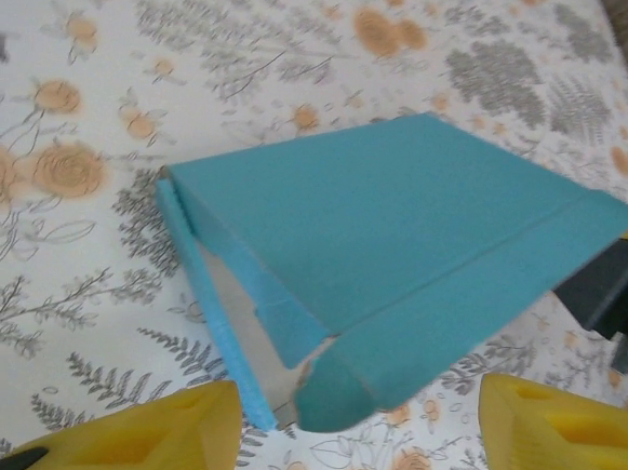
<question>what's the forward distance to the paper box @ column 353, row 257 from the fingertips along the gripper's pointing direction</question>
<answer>2.8 in</answer>
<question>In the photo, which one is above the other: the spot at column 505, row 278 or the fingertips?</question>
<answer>the spot at column 505, row 278</answer>
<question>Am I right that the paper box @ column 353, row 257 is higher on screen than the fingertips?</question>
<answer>yes</answer>
